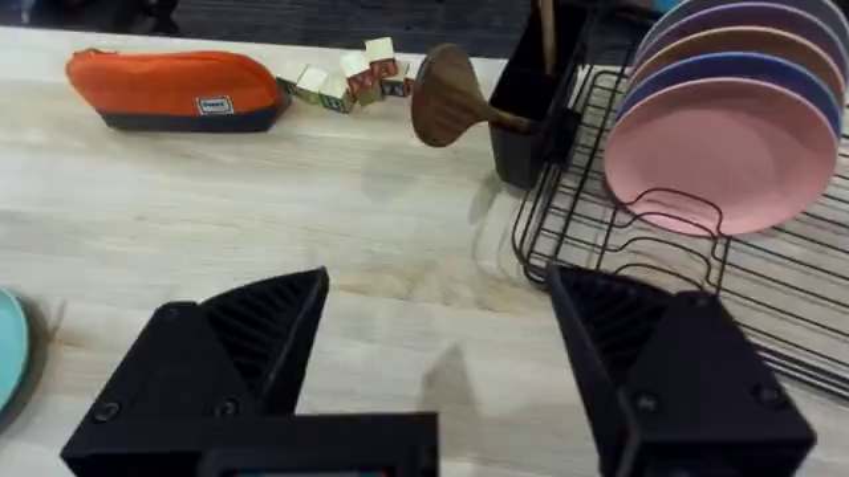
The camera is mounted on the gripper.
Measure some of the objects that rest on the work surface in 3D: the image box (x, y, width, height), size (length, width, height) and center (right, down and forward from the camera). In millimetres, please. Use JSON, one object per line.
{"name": "orange pencil case", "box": [66, 49, 225, 83], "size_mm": [223, 49, 93], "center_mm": [-279, -163, 554]}

